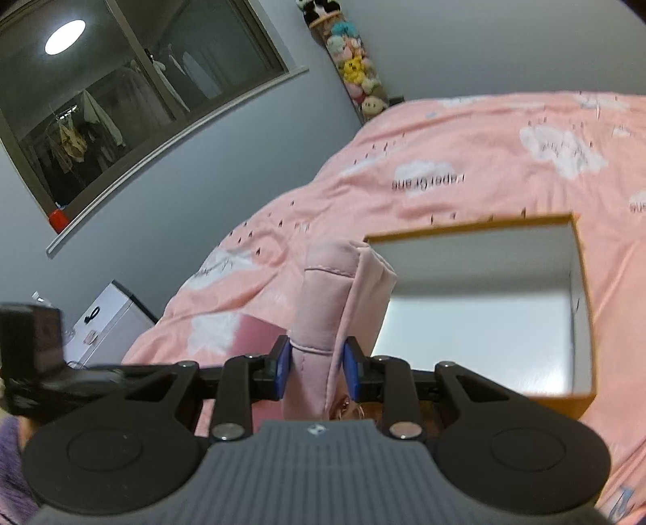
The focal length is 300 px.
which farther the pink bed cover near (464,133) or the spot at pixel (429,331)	the pink bed cover near (464,133)
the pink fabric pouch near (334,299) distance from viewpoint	130 millimetres
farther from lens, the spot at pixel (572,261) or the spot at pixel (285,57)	the spot at pixel (285,57)
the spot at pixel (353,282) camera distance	131 millimetres
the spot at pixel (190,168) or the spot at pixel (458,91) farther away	the spot at pixel (458,91)
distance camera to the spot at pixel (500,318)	351 millimetres
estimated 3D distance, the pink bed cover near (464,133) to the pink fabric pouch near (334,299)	707 millimetres
